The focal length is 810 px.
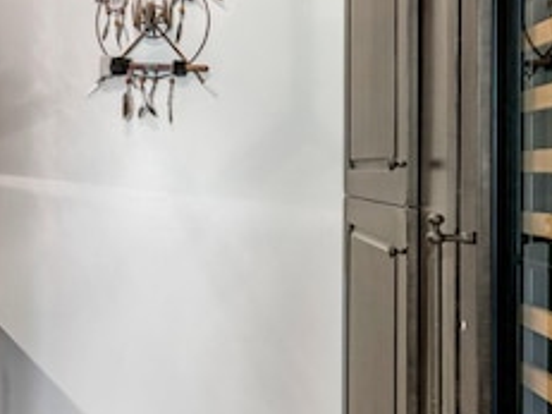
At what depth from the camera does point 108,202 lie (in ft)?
8.64

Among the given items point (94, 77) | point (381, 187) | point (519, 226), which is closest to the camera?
point (519, 226)

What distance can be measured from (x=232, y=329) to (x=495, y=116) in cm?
151

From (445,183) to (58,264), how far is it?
1.50 meters

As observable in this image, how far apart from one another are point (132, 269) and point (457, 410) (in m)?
1.40

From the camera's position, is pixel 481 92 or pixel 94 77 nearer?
pixel 481 92

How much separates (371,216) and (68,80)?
1.10 m

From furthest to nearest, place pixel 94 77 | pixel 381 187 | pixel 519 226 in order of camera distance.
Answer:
pixel 94 77 > pixel 381 187 > pixel 519 226

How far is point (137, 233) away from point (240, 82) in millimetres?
594

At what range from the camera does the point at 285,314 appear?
2.69 metres

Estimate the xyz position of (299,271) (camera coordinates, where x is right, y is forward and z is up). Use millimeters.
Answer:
(66, 2687, -206)

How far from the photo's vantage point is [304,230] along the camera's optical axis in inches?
106

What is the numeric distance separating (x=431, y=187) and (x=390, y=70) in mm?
402

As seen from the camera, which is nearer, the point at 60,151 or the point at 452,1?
the point at 452,1

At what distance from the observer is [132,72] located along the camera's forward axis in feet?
8.50

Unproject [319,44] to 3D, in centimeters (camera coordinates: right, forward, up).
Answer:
(13, 265, 52)

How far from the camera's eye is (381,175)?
2.08 m

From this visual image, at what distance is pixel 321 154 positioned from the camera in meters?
2.67

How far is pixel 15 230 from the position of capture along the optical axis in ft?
8.58

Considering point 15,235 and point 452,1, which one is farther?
point 15,235

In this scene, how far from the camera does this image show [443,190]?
1577 millimetres

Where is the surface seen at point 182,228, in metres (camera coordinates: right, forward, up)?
(-0.31, 2.65, -0.07)

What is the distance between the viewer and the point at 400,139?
1.88 m
